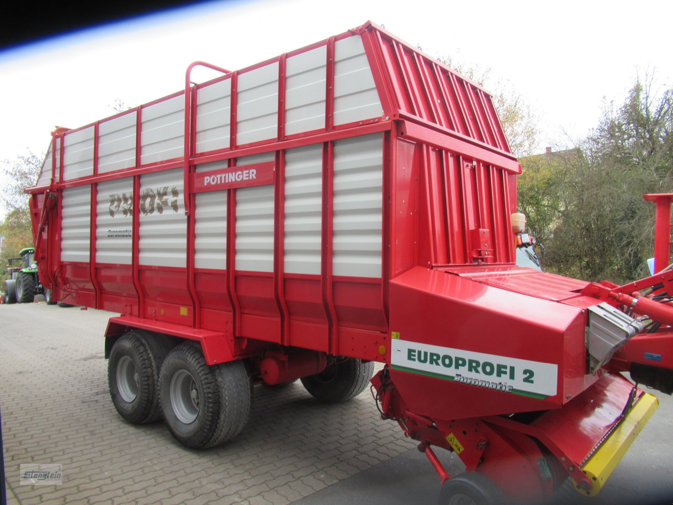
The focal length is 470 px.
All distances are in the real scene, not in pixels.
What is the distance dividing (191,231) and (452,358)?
2784 mm

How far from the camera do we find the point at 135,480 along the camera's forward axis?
12.2ft

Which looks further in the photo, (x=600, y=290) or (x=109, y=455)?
(x=109, y=455)

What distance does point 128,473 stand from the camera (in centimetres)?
386

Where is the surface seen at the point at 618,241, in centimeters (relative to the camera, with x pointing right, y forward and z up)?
(743, 1235, 29)

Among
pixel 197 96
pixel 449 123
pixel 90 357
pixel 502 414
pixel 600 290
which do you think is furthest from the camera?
pixel 90 357

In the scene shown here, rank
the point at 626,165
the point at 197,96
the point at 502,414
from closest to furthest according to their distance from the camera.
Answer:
the point at 502,414 → the point at 197,96 → the point at 626,165

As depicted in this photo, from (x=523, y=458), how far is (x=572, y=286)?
1451 mm

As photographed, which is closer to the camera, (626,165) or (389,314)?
(389,314)

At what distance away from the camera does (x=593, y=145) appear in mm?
13570

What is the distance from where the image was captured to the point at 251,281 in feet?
12.9

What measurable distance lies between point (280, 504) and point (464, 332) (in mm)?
1917

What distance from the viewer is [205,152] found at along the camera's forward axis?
4.38 meters

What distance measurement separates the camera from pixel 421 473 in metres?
3.85

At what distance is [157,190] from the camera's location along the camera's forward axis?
15.8 feet

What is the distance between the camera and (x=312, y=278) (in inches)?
137

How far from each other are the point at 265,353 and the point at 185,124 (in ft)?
7.58

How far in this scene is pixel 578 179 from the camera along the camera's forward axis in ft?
43.2

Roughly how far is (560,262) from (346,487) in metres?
12.2

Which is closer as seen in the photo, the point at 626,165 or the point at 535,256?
the point at 535,256

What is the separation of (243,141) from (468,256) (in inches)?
83.5

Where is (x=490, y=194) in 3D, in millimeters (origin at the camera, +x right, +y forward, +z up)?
(1348, 4117, 507)

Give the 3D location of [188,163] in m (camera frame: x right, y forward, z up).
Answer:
(-1.40, 4.43, 0.84)
